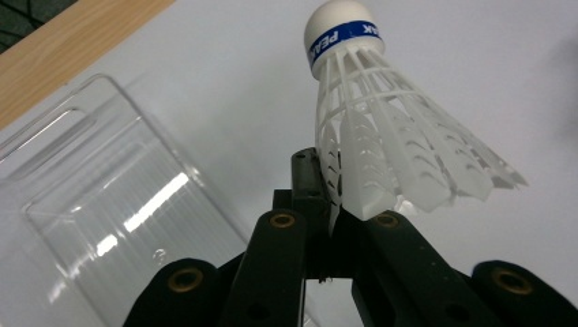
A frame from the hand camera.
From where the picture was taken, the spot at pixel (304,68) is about 30.5 centimeters away.
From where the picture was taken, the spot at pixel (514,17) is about 31.9 centimeters away.
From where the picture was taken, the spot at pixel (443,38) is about 31.3 centimeters away.
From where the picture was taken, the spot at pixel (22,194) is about 27.6 centimeters away.
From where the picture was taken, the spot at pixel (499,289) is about 5.5 centimeters away.
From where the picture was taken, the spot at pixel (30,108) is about 29.8 centimeters away.
